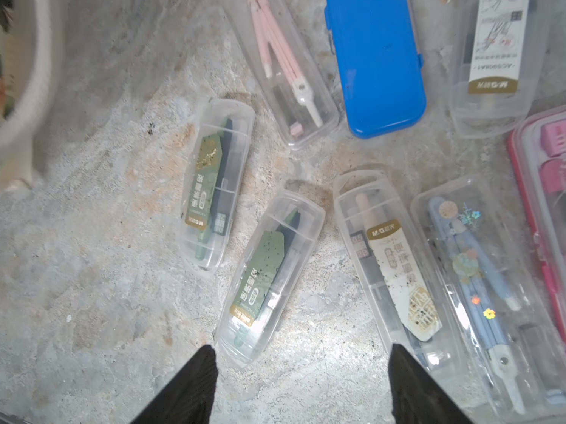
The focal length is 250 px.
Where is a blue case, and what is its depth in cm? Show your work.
Location: (368, 6)
Endpoints: (337, 56), (414, 39)
Size in pixels = √((414 − 337)² + (56 − 39)²) = 79 px
Real size ≈ 5.1 cm
Depth = focal length × real size / size in pixels = 250 × 5.1 / 79 = 16.1 cm
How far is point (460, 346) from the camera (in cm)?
16.8
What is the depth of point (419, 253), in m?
0.18
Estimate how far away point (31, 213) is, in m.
0.31
